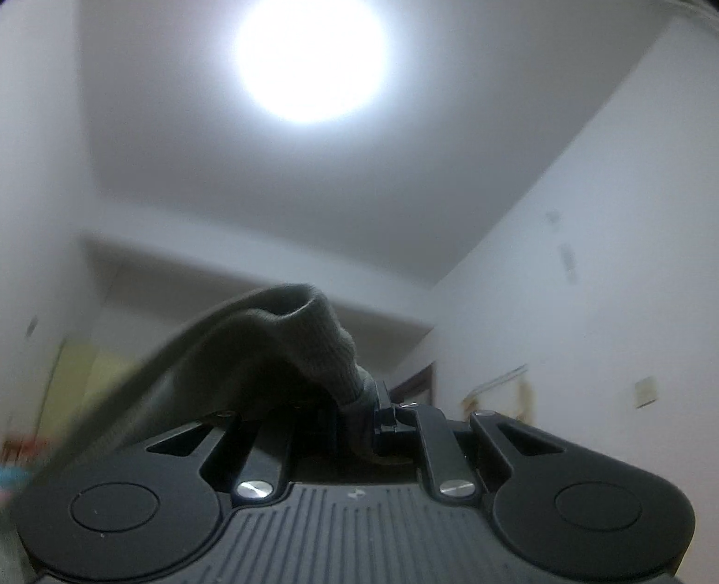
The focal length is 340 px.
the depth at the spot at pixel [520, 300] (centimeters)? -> 174.8 cm.
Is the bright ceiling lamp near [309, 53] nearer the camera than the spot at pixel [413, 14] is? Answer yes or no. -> No.
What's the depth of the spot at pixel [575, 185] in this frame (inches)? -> 57.1 in.
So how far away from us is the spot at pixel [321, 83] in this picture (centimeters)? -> 144.4 cm.
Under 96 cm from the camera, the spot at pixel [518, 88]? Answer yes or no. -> No.
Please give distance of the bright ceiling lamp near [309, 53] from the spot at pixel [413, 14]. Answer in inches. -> 19.9 in.
